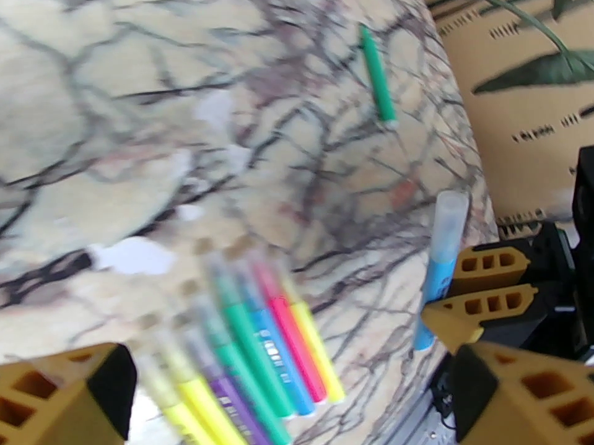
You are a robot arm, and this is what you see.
[request] If a flash went off at the camera, which object would its light reach first, the blue pen seen at (271, 340) or the teal-green pen seen at (368, 43)?
[reply] the blue pen
[request] Which side of the teal-green pen seen at (368, 43) do I put my fingers on to slide it farther from the gripper, left or right, in the camera view?
[reply] left
[request] Which way would a fan aimed from the pen cap seen at (450, 203) at the green pen seen at (210, 324) push the air, right or left as seen by the camera?
[reply] left
[request] From the camera's view, is the claim 'the blue pen seen at (271, 340) is not left of the pen cap seen at (450, 203)' mistaken?
[reply] yes
[request] In top-left-origin pixel coordinates, would checking whether the y of the teal-green pen seen at (368, 43) is below the y of the green pen seen at (210, 324) numerically return true?
[reply] yes
[request] A curtain is raised over the photo from its bottom edge. Which of the pen cap seen at (450, 203) or the green pen seen at (210, 324) gets covered first?
[reply] the green pen
